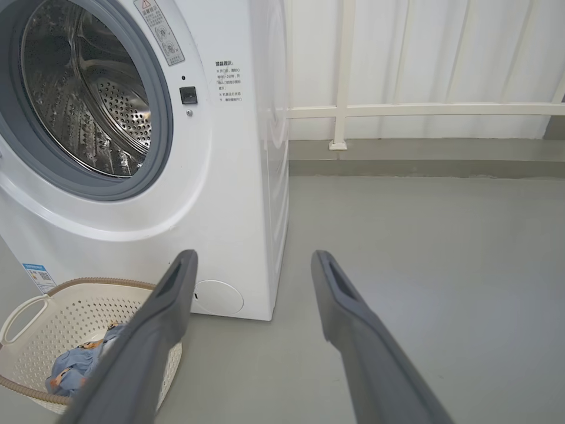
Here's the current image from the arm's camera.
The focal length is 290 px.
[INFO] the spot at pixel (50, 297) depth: 479 millimetres
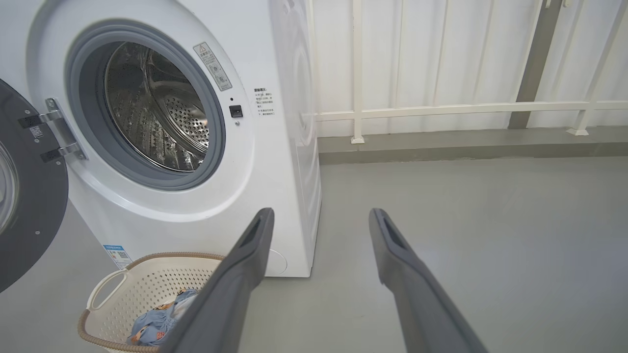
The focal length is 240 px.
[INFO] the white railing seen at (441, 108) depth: 1115 millimetres
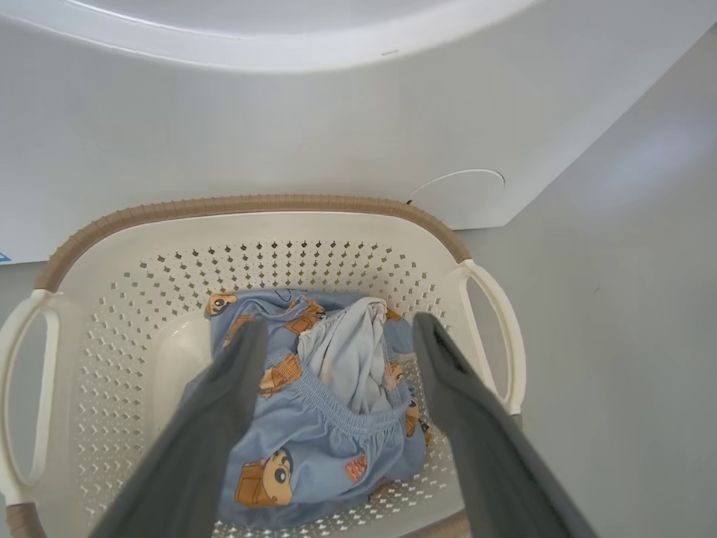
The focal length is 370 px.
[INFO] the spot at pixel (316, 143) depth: 240 millimetres
